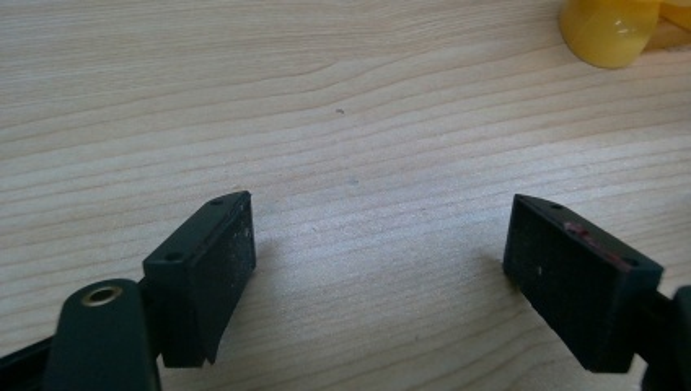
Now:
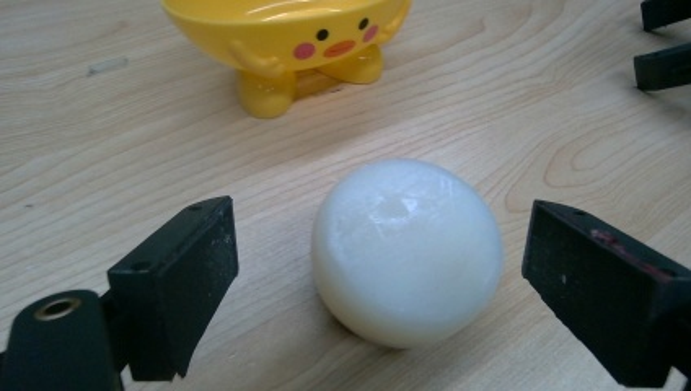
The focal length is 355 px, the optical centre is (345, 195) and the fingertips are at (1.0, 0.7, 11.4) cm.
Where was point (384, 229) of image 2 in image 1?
out of view
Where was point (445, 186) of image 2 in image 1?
out of view
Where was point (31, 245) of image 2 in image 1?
[347, 155]
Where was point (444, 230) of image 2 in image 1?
out of view
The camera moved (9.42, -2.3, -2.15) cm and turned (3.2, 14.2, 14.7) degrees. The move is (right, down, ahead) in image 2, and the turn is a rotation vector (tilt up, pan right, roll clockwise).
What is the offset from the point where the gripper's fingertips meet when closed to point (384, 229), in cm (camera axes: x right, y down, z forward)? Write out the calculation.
Match in image 1: out of view, so can't triangulate
Estimated depth ~ 11.3 cm
Right of the camera = (x - centre x) * depth / focal length = (384 - 345) * 11.3 / 355 = 1.2 cm
Down from the camera = (y - centre y) * depth / focal length = (229 - 195) * 11.3 / 355 = 1.1 cm
Offset = (right, down, depth) - fingertips = (1.2, 1.1, 11.3) - (1.0, 0.7, 11.4) = (0.2, 0.4, -0.1) cm
Between the fingers? yes
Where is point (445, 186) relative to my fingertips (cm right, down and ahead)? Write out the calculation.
Match in image 1: out of view, so can't triangulate
Estimated depth ~ 12.4 cm
Right of the camera = (x - centre x) * depth / focal length = (445 - 345) * 12.4 / 355 = 3.5 cm
Down from the camera = (y - centre y) * depth / focal length = (186 - 195) * 12.4 / 355 = -0.3 cm
Offset = (right, down, depth) - fingertips = (3.5, -0.3, 12.4) - (1.0, 0.7, 11.4) = (2.5, -1.0, 1.0) cm
Between the fingers? maybe
